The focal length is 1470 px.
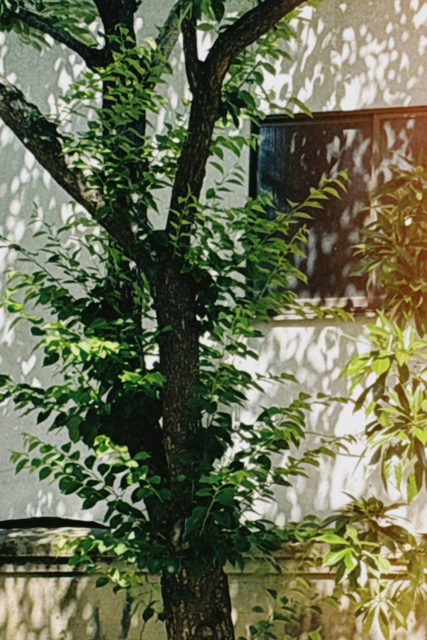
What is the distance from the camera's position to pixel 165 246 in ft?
25.2

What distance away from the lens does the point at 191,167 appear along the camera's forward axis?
25.4 ft

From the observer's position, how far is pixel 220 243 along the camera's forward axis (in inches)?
312

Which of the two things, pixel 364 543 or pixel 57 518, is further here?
pixel 57 518

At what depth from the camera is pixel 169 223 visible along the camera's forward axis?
7733mm

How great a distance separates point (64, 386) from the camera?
754cm

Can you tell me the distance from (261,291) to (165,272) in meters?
0.60

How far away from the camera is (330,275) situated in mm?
9293

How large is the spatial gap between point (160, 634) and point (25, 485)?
1435 mm

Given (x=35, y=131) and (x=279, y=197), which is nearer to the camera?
(x=35, y=131)

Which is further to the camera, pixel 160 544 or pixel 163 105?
pixel 163 105

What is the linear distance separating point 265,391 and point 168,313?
1685 mm

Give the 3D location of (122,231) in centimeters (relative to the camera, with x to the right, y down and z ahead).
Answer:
(-47, -46, 778)

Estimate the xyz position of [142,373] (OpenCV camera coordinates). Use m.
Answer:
(-0.37, 0.27, 7.57)

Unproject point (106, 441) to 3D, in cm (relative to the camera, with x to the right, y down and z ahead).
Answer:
(-53, 60, 726)

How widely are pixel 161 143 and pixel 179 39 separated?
2447 millimetres

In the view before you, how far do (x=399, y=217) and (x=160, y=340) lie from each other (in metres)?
1.44

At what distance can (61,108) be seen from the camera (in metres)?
9.91

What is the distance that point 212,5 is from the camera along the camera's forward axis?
7.21 m

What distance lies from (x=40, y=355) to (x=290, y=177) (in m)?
1.99

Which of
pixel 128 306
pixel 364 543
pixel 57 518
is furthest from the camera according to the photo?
pixel 57 518

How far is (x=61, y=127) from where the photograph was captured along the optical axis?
391 inches

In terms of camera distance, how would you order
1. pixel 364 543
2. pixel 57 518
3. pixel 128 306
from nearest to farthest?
pixel 364 543
pixel 128 306
pixel 57 518
